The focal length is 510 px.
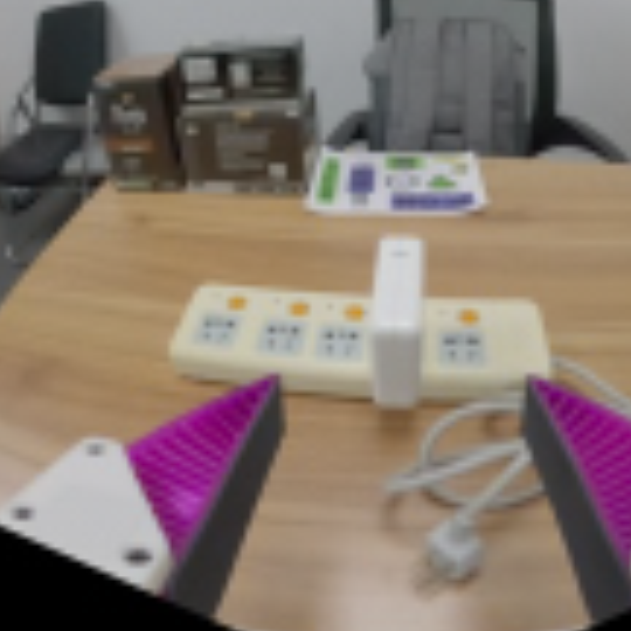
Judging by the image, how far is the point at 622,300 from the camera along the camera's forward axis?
1.275 feet

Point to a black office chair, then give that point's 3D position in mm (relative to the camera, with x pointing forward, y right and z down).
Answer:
(546, 73), at (940, 498, -517)

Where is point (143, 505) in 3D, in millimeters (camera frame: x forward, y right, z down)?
(89, -34, 38)

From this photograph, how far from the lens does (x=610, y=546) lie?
73mm

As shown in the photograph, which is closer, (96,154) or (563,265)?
(563,265)

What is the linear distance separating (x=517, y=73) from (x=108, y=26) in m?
1.453

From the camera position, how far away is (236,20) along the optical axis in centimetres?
146.9

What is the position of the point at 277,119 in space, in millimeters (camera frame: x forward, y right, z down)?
(499, -43, -198)

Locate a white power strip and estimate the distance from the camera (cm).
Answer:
(347,330), 36.1 cm

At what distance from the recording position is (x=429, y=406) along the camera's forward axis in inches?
13.59

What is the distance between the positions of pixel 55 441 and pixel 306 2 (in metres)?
1.515

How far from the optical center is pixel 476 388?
0.325 m

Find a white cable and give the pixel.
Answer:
(482, 464)

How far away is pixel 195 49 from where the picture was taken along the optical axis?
1.545 ft

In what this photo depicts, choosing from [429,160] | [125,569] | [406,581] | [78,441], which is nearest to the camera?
[125,569]

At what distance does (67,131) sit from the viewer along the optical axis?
1578mm

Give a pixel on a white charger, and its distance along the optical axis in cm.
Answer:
[400, 289], 27.5 cm

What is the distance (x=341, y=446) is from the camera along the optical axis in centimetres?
33.0

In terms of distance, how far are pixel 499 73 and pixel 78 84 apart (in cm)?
144.4

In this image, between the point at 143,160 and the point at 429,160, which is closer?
the point at 143,160

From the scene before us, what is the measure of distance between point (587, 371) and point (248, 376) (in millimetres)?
232
